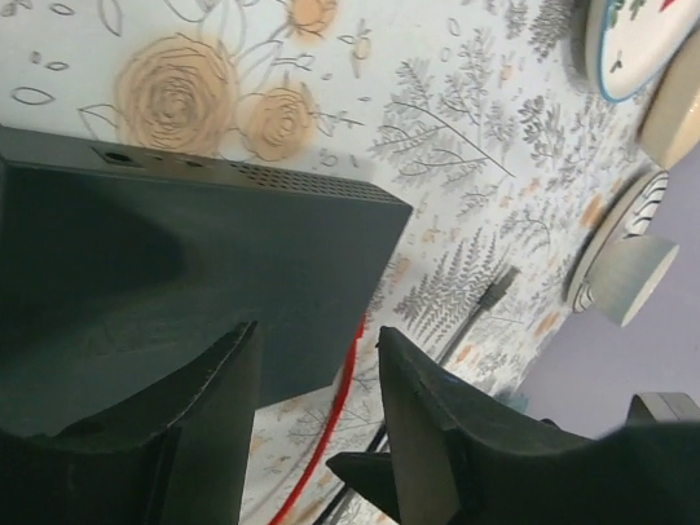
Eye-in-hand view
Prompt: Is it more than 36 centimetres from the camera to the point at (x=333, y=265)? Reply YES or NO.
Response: NO

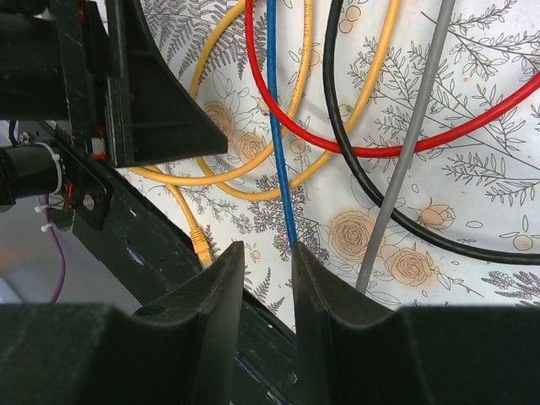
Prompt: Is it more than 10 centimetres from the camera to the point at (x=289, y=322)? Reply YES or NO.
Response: YES

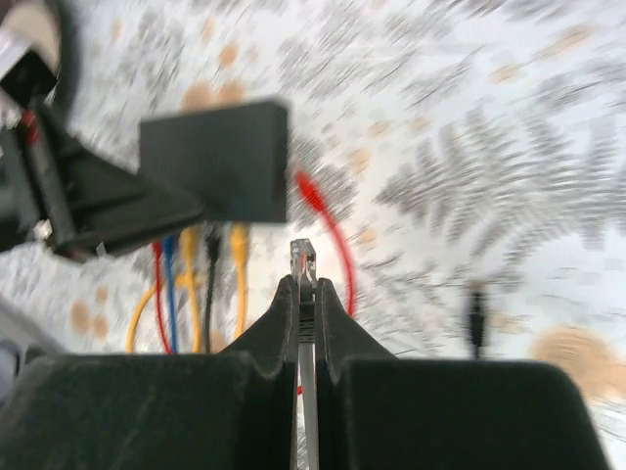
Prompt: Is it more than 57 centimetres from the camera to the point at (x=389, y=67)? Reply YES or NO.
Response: NO

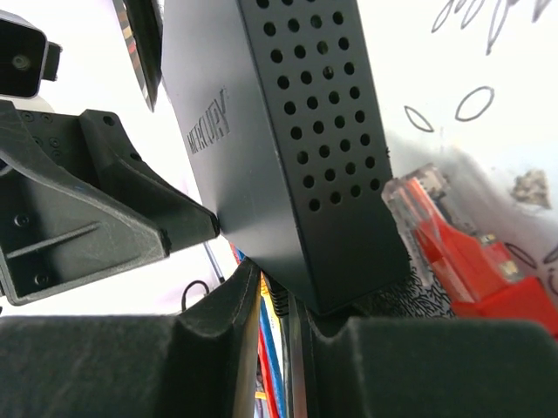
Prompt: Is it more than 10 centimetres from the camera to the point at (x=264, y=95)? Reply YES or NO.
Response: NO

